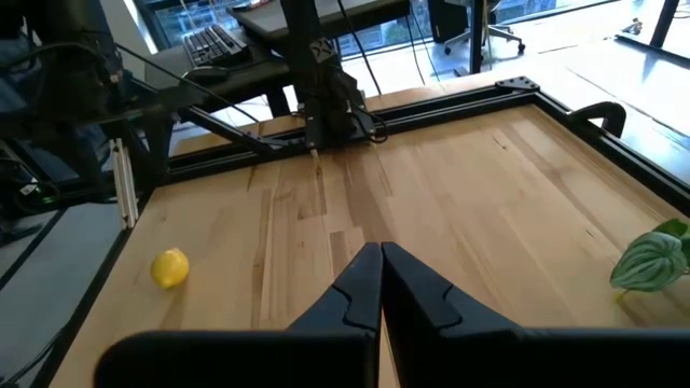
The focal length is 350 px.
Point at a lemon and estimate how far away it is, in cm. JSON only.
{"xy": [170, 263], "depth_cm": 43.0}
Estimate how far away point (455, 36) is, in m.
3.283
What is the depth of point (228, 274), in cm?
44.6
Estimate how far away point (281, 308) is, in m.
0.391
